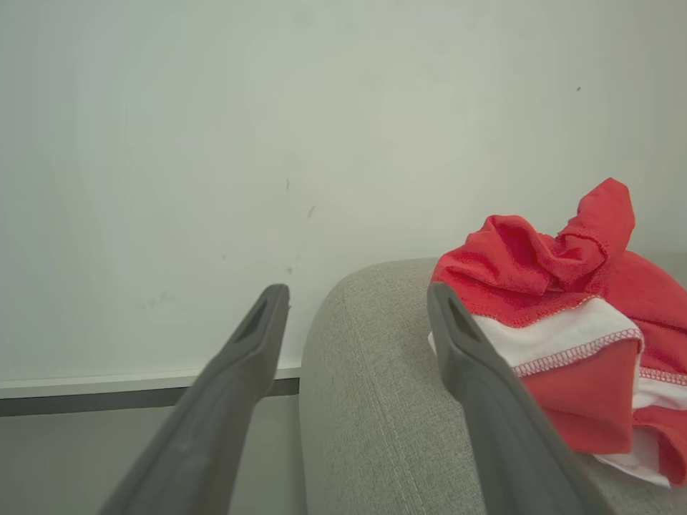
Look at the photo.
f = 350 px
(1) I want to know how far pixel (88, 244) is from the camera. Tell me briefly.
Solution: It's about 47.0 cm away.
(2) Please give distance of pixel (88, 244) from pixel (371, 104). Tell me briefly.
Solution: Roughly 40.0 cm.
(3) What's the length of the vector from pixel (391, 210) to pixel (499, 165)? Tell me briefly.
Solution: ~17.2 cm
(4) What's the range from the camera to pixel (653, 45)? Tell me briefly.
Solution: Its depth is about 45.5 cm.
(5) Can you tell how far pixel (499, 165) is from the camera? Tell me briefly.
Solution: It's 51.1 cm away.
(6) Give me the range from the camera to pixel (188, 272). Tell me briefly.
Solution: Maybe 50.7 cm.
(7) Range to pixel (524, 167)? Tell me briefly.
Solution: Pixel (524, 167) sits about 51.6 cm away.
